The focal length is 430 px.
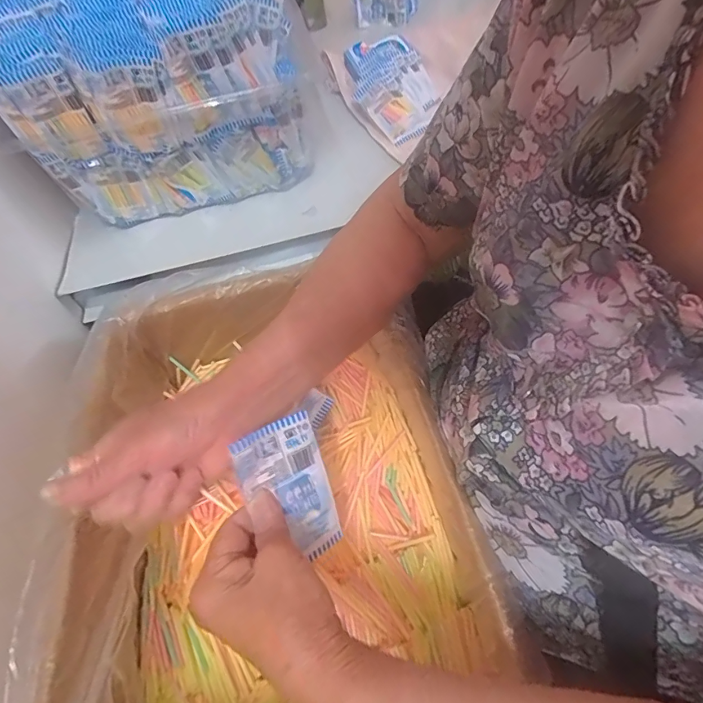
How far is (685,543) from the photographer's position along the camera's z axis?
0.529 ft

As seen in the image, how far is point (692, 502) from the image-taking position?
0.163 m

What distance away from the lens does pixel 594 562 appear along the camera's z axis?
0.242 metres

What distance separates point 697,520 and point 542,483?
0.234 feet

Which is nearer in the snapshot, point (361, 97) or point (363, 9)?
point (361, 97)

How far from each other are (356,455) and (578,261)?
0.293 m

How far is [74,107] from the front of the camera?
42.1 cm

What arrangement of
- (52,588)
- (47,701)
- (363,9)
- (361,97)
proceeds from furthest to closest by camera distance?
(363,9), (361,97), (52,588), (47,701)

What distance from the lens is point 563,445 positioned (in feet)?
0.711

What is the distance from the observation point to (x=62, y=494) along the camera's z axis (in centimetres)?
25.5

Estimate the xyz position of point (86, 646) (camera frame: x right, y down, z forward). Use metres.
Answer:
(-0.175, 0.195, 0.281)

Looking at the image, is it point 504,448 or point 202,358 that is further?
point 202,358

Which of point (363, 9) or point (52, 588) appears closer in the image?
point (52, 588)

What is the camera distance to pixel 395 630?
34.1cm

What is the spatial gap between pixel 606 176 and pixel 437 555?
1.010 ft

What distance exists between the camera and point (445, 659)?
0.321 meters

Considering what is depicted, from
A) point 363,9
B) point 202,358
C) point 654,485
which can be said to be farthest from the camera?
point 363,9

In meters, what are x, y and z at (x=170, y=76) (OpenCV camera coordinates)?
(-0.172, -0.262, 0.407)

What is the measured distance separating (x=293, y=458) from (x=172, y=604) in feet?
0.634

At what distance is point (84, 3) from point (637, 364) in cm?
57.2

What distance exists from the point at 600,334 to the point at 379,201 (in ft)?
0.683

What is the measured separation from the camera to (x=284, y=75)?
48.6 centimetres

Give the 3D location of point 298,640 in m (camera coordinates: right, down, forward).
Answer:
(-0.027, 0.149, 0.220)
